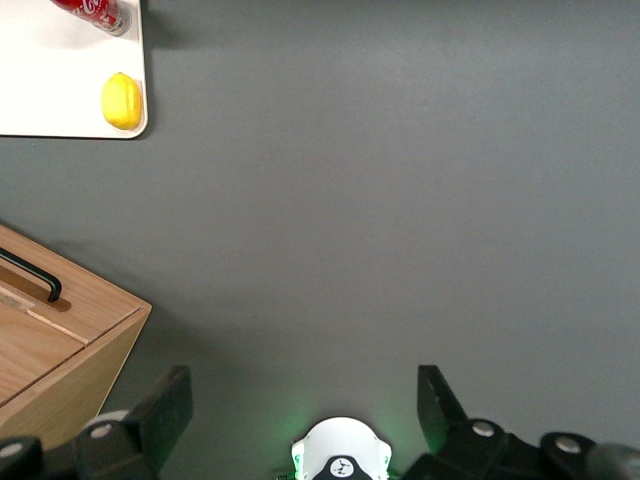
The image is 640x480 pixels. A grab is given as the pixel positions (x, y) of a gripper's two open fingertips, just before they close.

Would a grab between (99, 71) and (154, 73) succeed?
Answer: No

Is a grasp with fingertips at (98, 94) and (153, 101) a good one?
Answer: Yes

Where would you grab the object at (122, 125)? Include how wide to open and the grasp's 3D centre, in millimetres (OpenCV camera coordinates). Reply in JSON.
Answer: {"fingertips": [[98, 106], [152, 99]], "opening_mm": 87, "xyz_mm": [-314, -218, 603]}

